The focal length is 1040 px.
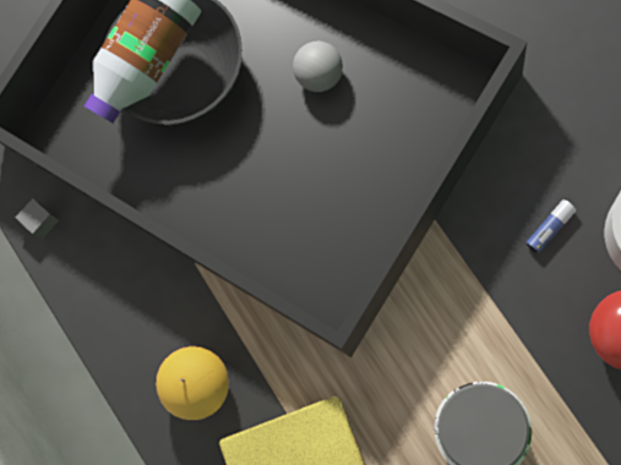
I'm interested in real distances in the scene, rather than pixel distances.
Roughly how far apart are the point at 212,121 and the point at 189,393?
0.865 feet

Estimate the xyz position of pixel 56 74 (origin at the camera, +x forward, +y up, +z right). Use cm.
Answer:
(100.6, 15.5, -24.8)

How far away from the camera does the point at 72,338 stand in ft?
3.13

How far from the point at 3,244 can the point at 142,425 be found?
90.4cm

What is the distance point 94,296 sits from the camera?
96.1 centimetres

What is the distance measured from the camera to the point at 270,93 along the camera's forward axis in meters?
0.98

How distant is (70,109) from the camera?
39.49 inches

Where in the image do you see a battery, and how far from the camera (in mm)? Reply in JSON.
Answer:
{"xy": [550, 226], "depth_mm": 900}

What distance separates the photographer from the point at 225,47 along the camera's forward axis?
0.98 metres

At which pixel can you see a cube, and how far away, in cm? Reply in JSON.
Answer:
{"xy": [37, 218], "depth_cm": 96.1}

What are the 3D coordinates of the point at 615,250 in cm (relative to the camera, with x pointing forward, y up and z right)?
(87.3, -1.5, 25.3)

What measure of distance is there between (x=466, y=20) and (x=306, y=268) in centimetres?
25.7

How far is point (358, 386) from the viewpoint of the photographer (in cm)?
90.8

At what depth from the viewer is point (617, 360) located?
0.84 m

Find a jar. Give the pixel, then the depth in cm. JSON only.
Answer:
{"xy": [483, 430], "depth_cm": 73.7}

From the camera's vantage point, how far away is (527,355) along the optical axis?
2.931 feet
